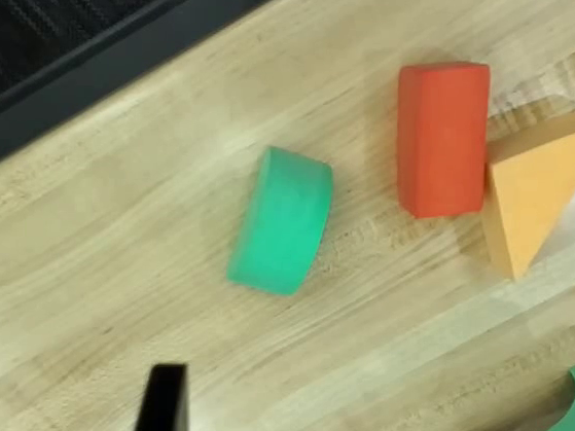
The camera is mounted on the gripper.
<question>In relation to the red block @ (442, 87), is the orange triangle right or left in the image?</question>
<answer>right</answer>
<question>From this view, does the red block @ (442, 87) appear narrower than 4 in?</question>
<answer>yes</answer>
